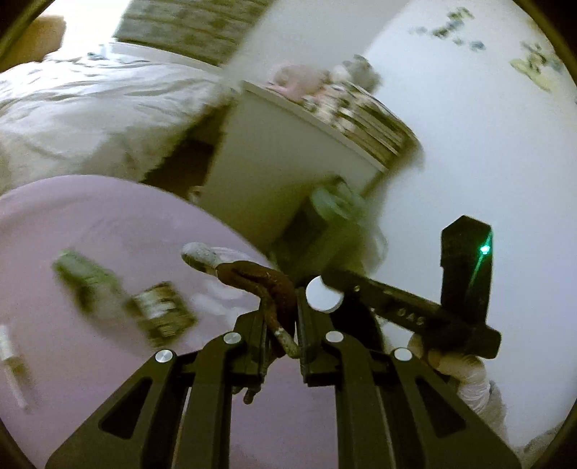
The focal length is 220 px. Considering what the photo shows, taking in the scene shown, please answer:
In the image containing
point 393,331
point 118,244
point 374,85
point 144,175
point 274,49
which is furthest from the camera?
point 274,49

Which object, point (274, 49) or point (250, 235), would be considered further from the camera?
point (274, 49)

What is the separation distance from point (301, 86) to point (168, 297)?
1736 mm

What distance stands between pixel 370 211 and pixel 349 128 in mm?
331

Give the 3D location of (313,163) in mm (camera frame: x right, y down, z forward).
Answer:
(103, -264, 729)

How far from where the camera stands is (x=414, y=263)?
1.943ft

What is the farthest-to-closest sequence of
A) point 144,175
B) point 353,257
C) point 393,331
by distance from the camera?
1. point 353,257
2. point 144,175
3. point 393,331

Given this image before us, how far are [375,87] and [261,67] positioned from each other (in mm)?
912

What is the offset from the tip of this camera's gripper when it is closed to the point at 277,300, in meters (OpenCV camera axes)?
(-0.003, -0.006, -0.027)

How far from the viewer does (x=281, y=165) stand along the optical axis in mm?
723

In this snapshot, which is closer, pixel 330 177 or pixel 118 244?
pixel 118 244

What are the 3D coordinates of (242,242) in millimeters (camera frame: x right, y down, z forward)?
(-64, 2, 342)

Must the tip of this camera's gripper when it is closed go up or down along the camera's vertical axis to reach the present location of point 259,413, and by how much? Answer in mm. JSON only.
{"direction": "down", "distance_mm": 138}

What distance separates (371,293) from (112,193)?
13.93 inches

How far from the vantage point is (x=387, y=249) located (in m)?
0.700

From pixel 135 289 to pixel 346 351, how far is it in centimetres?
22.2

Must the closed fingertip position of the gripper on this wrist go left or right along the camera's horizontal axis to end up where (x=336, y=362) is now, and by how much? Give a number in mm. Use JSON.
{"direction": "right", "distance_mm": 19}

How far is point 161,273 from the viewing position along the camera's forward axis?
23.0 centimetres

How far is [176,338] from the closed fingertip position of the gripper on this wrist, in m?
0.138

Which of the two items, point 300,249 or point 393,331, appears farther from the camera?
point 300,249

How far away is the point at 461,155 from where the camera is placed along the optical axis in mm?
494

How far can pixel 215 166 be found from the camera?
697mm

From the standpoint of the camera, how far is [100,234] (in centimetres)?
20.5

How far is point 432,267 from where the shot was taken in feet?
1.743

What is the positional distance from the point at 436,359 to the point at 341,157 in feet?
2.354

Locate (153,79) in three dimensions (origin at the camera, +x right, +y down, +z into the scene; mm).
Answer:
(-854, -1054, 976)

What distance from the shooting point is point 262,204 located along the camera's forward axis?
81.6 cm
